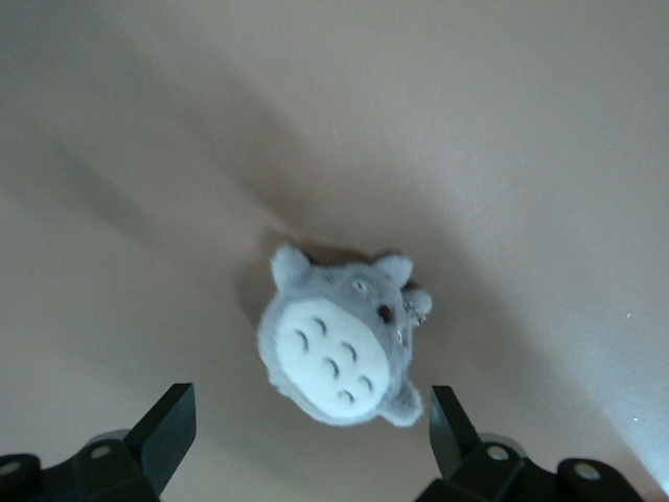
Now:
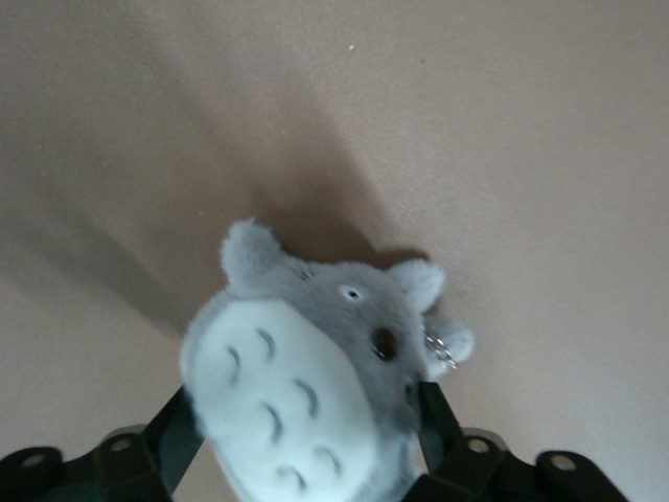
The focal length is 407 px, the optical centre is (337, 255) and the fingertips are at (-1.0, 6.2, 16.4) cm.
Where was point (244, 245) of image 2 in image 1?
[288, 264]
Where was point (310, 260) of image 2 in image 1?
[328, 266]
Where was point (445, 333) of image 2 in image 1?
[418, 299]
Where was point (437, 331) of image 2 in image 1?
[409, 298]
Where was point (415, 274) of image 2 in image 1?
[393, 265]
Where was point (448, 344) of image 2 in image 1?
[417, 306]
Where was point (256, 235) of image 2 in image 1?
[295, 256]
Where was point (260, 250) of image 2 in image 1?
[299, 266]
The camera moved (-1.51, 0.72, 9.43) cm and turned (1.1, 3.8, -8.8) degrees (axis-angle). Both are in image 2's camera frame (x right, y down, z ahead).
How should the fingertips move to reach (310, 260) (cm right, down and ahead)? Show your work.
Match in image 1: (328, 266)
Lens distortion: small, but there's too little parallax to triangulate reliably
Depth by eye ≈ 16.3 cm
Right of the camera = (x − centre x) × depth ÷ focal length = (310 − 337) × 16.3 ÷ 407 = -1.1 cm
Down from the camera = (y − centre y) × depth ÷ focal length = (260 − 255) × 16.3 ÷ 407 = 0.2 cm
Offset = (right, down, depth) − fingertips = (-1.1, 0.2, 16.3) − (-1.0, 6.2, 16.4) = (-0.1, -6.0, -0.1) cm
Between the fingers? no
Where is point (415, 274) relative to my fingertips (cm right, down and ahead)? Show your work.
Match in image 1: (393, 265)
Lens distortion: small
With the camera's turn undone = (393, 265) rotated by (-1.1, -3.8, 8.8) degrees = (363, 279)
Parallax in x = 363 − 415 = -52 px
Pixels from centre = 363 − 337 = 26 px
Depth = (focal length × move right − pixels from centre × move ahead) ÷ parallax = (407 × (-1.51) − 26 × 9.43) ÷ (-52) = (-614.57 − 245.18) ÷ (-52) = -859.75 ÷ (-52) = 16.5 cm
Right of the camera = (x − centre x) × depth ÷ focal length = (415 − 337) × 16.5 ÷ 407 = 3.2 cm
Down from the camera = (y − centre y) × depth ÷ focal length = (274 − 255) × 16.5 ÷ 407 = 0.8 cm
Offset = (right, down, depth) − fingertips = (3.2, 0.8, 16.5) − (-1.0, 6.2, 16.4) = (4.2, -5.4, 0.1) cm
Between the fingers? no
